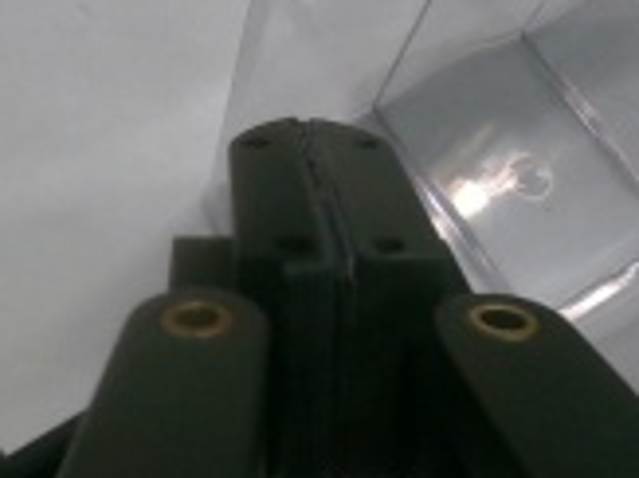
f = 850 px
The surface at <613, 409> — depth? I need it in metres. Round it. 0.07 m
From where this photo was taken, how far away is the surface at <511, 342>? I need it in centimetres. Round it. 8 cm
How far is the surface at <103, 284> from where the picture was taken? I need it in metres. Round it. 0.15 m
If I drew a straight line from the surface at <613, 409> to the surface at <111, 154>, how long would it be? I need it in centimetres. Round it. 11 cm
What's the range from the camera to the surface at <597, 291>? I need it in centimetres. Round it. 17 cm
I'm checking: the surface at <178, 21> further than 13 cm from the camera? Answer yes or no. yes
